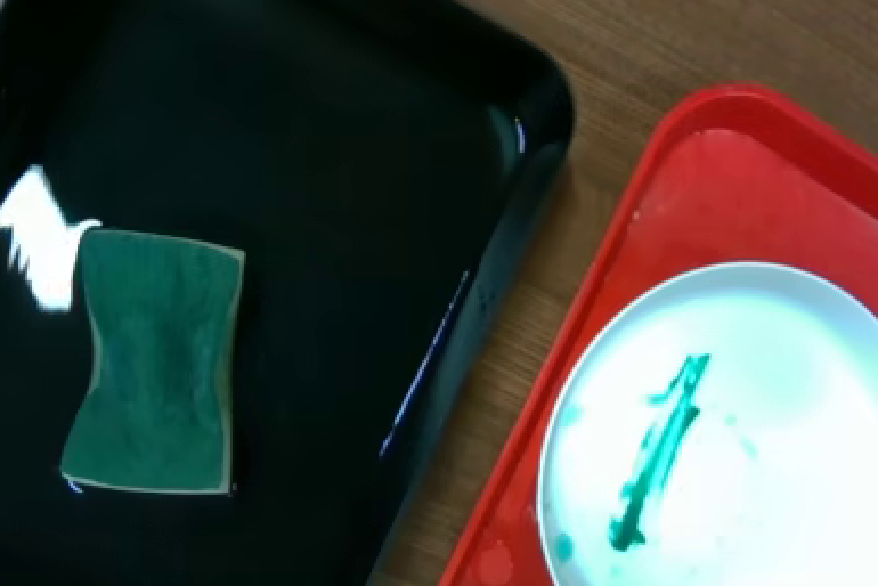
the green sponge longest dimension:
8.7 cm
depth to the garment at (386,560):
no garment visible
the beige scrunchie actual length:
not in this picture
black tray position in the image:
(363,172)
